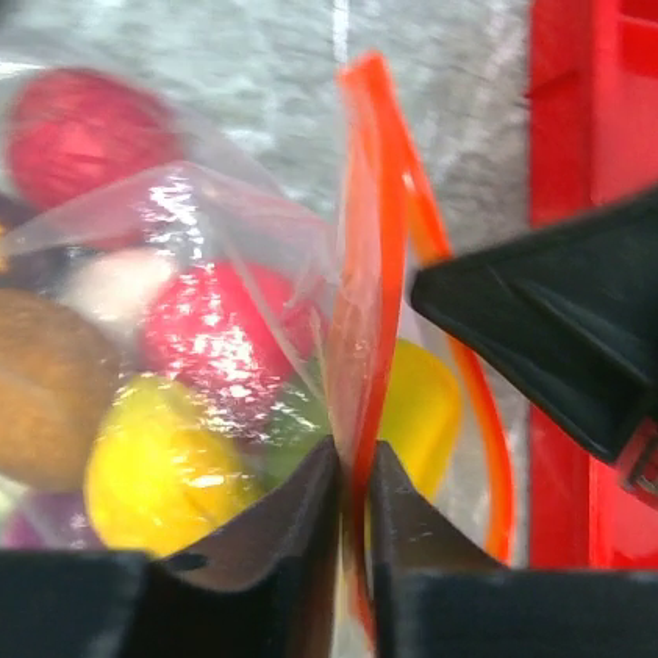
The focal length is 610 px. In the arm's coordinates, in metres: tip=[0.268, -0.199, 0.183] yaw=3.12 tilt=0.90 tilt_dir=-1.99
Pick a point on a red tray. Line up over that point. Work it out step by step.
Red tray: at (641, 82)
Spot straight below the gripper: (218, 391)
Offset right in the image ≈ 0.259 m
Offset up in the image ≈ 0.192 m
Image right, in the arm's axes = (cos(yaw), sin(yaw)) = (cos(3.12), sin(3.12)) = (-1.000, 0.022)
Image up, in the arm's axes = (-sin(yaw), cos(yaw)) = (-0.022, -1.000)
Move = offset right × image right + offset up × image up = 0.259 × (-1.000, 0.022) + 0.192 × (-0.022, -1.000) = (-0.263, -0.186) m
Target = tip + move = (0.268, -0.199) + (-0.263, -0.186) = (0.005, -0.385) m
Distance to move = √((-0.263)² + (-0.186)²) = 0.322 m
Lined up to begin with (within 0.02 m)? 0.322 ≥ 0.02, so no
